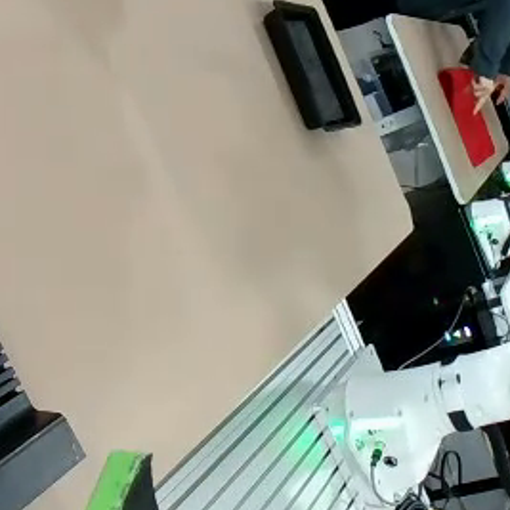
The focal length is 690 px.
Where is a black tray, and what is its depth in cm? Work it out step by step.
Location: (298, 37)
Endpoints: (285, 3), (336, 128)
Size in pixels = sqrt((336 - 285)^2 + (128 - 3)^2) = 135 px
True size: about 18.7 cm
Depth = focal length * true size / size in pixels = 690 * 18.7 / 135 = 95.6 cm
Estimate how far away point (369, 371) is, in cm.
109.0
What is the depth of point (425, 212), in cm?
215.3
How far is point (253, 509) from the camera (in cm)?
79.9
